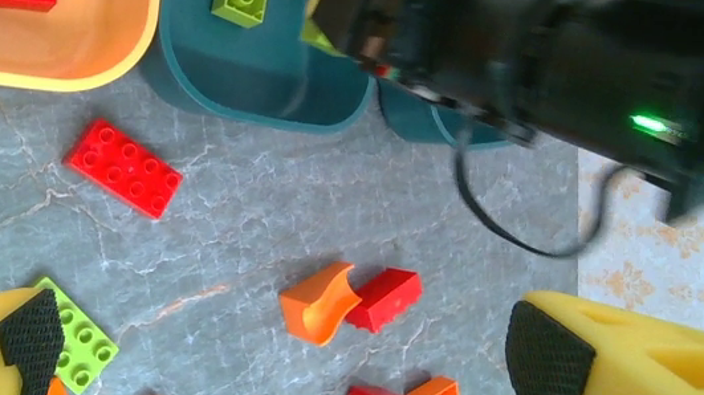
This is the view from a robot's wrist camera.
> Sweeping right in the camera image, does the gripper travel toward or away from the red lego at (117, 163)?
away from
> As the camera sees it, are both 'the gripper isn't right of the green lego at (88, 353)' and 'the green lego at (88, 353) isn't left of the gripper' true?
no
